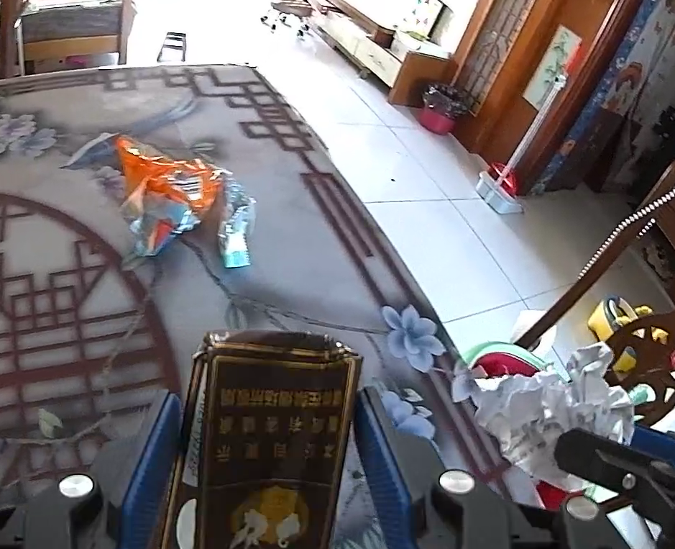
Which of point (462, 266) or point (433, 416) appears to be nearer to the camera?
point (433, 416)

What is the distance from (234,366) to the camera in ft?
0.345

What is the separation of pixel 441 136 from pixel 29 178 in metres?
2.456

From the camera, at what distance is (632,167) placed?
9.679 feet

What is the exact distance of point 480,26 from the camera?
7.317 feet

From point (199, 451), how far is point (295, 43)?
10.640 ft

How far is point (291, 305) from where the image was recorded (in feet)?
1.162

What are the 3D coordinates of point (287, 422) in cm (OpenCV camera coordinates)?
(-1.2, 3.7, 10.8)

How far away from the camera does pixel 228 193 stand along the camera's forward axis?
0.371 m

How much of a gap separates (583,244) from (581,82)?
93.1 cm

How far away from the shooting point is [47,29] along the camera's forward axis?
1.457 meters

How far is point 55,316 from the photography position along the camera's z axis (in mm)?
272

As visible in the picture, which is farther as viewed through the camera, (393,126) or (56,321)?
(393,126)

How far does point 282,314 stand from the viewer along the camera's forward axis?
345 mm

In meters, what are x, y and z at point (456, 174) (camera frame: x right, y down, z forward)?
(0.636, -0.523, 2.246)

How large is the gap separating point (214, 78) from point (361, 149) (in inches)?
62.46

